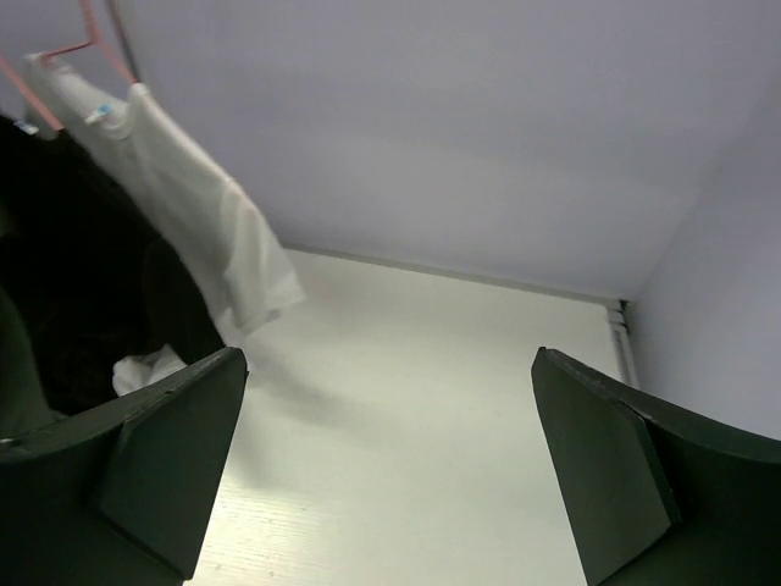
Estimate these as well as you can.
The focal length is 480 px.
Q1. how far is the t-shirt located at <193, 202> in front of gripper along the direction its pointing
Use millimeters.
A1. 307

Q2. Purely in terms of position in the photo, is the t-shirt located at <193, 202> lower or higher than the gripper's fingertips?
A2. higher

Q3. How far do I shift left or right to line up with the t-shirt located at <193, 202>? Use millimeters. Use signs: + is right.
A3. -200

